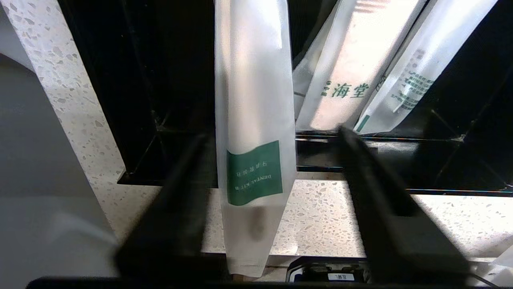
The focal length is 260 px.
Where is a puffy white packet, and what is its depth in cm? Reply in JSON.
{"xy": [455, 17], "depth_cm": 10.2}
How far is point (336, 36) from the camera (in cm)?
11.1
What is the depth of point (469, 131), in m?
0.15
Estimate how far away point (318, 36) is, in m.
0.12
